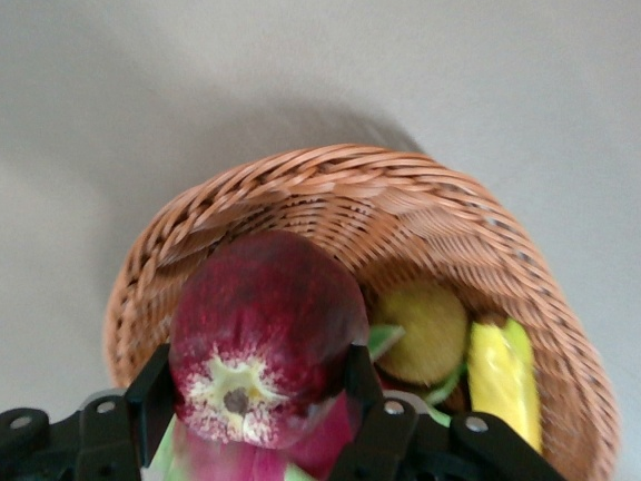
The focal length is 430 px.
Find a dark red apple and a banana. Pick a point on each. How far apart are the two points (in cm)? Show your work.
Dark red apple: at (268, 316), depth ≈ 13.2 cm
Banana: at (501, 357), depth ≈ 23.9 cm
Difference across the image ≈ 13.4 cm
Depth difference = 23.9 - 13.2 = 10.7 cm
Distance = sqrt(difference across the image^2 + depth difference^2) = sqrt(13.4^2 + 10.7^2) = 17.1 cm
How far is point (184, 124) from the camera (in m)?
0.248
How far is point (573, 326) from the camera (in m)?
0.222
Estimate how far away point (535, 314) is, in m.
0.232
